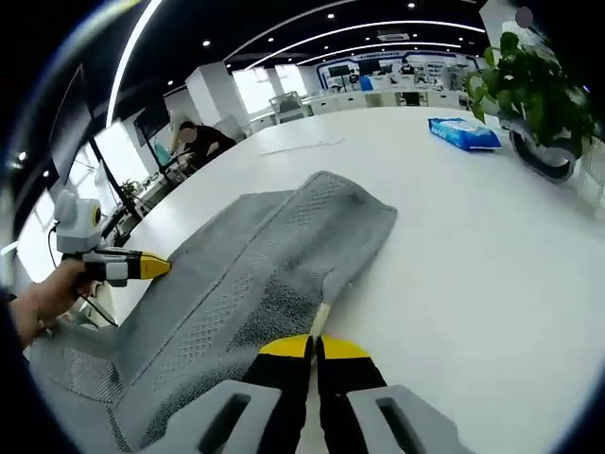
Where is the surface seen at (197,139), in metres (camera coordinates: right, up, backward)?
(-1.239, 1.098, -1.701)

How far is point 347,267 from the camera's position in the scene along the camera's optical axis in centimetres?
14.9

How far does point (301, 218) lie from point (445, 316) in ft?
0.46

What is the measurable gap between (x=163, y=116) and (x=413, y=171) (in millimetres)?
2009

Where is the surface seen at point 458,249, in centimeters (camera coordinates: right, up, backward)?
(13.0, -0.8, -14.2)

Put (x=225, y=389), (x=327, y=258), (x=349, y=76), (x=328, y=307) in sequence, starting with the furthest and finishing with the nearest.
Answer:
(x=349, y=76)
(x=327, y=258)
(x=328, y=307)
(x=225, y=389)

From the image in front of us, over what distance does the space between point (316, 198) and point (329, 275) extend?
0.08 metres

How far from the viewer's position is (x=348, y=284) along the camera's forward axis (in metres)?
0.15

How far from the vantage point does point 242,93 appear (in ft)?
12.44

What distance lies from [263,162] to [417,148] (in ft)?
1.25

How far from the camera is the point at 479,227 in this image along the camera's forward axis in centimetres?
14.8

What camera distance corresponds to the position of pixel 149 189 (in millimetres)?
1497

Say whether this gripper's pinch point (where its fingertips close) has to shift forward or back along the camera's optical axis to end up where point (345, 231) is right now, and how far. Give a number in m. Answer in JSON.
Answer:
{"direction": "forward", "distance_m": 0.042}

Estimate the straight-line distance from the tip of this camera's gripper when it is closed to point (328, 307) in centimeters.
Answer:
1.2

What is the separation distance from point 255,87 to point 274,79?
77.1 centimetres

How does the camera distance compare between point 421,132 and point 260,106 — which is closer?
point 421,132

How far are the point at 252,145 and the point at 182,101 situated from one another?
171.18 inches

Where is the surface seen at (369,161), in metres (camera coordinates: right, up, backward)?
(0.100, 0.138, -0.317)

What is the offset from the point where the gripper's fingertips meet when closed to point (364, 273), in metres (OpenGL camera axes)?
(0.032, 0.028, -0.029)

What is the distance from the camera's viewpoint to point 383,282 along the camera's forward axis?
0.480ft

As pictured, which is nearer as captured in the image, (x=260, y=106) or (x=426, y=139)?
(x=426, y=139)

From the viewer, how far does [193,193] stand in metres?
0.53

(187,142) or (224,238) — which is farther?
(187,142)

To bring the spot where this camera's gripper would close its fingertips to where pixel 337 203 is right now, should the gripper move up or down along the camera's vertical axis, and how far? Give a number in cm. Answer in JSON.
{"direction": "up", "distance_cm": 9.0}

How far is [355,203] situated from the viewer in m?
0.19

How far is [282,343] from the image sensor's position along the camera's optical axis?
90 millimetres

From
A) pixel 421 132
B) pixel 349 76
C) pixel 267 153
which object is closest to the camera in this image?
pixel 421 132
